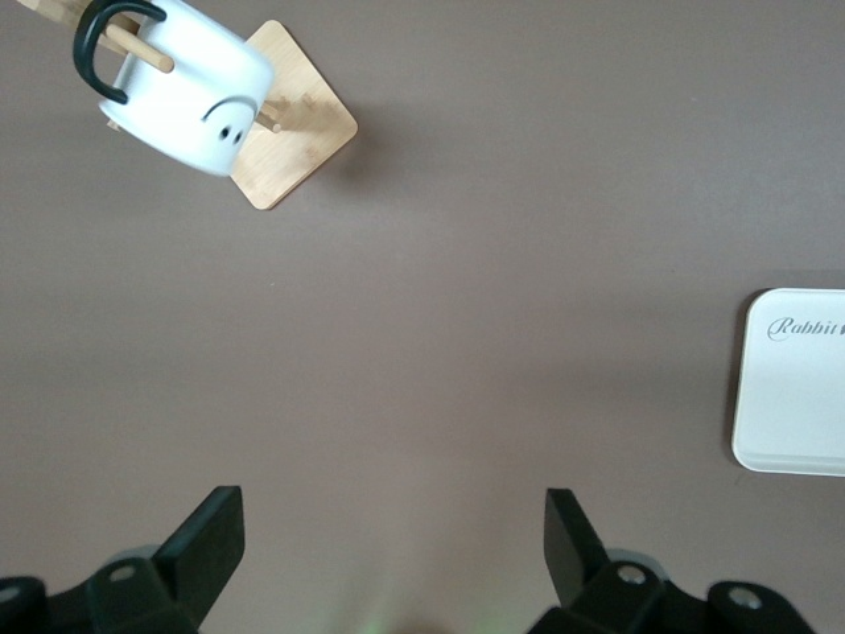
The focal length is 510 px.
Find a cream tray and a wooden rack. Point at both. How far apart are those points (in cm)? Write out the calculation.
Cream tray: pixel (798, 383), depth ≈ 59.4 cm
Wooden rack: pixel (310, 131), depth ≈ 60.3 cm
Offset across the image ≈ 64.5 cm
Depth offset = 60.3 - 59.4 = 0.9 cm
Distance = sqrt(offset across the image^2 + depth offset^2) = sqrt(64.5^2 + 0.9^2) = 64.5 cm
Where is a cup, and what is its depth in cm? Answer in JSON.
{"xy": [185, 98], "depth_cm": 33.0}
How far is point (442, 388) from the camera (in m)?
0.645
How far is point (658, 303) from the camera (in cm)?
60.0
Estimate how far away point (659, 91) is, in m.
0.564
